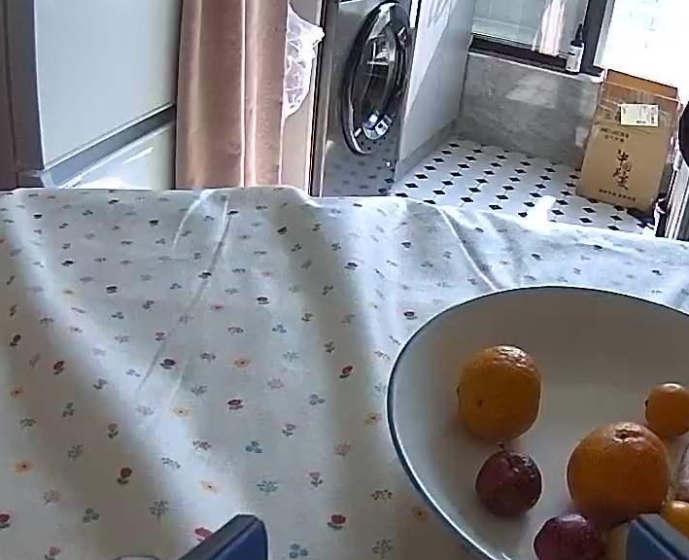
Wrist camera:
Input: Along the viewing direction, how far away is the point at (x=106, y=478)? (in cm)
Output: 27.1 cm
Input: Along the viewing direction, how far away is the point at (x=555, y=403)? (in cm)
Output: 32.7 cm
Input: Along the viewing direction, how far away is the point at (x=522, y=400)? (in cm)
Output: 29.1 cm
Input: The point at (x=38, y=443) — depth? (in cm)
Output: 29.3 cm
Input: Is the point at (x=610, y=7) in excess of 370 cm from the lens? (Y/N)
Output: N
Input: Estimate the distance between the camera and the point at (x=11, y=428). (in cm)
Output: 29.9 cm
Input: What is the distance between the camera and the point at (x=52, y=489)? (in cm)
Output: 27.1 cm
